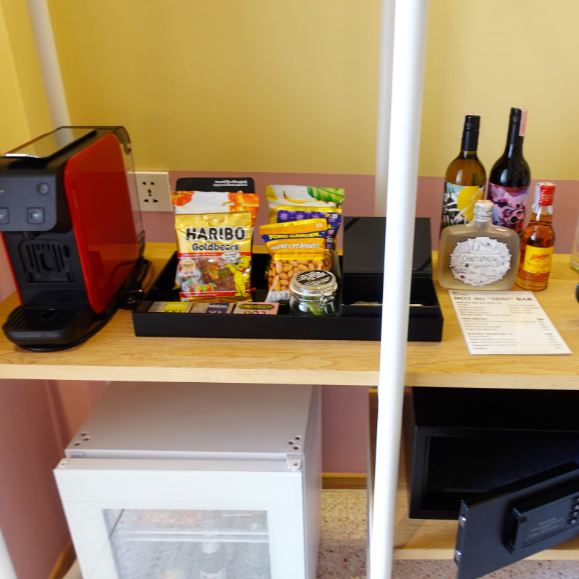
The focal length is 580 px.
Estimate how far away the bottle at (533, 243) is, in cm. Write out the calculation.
Endpoints: (545, 182), (531, 290)
Physical span ≈ 19.4 cm
Span in pixels = √((545 − 531)² + (290 − 182)²) = 109 px
Distance = focal length × physical span / span in pixels = 580 × 19.4 / 109 = 103.2 cm
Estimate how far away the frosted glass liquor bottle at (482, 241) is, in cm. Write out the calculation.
Endpoints: (479, 199), (479, 290)
Physical span ≈ 16.1 cm
Span in pixels = 290 − 199 = 91 px
Distance = focal length × physical span / span in pixels = 580 × 16.1 / 91 = 102.6 cm
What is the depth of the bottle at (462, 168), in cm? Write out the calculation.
Endpoints: (471, 114), (461, 224)
Physical span ≈ 20.4 cm
Span in pixels = √((471 − 461)² + (224 − 114)²) = 110 px
Distance = focal length × physical span / span in pixels = 580 × 20.4 / 110 = 107.6 cm
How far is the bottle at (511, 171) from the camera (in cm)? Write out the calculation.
Endpoints: (517, 107), (504, 226)
Physical span ≈ 22.0 cm
Span in pixels = √((517 − 504)² + (226 − 107)²) = 120 px
Distance = focal length × physical span / span in pixels = 580 × 22.0 / 120 = 106.3 cm
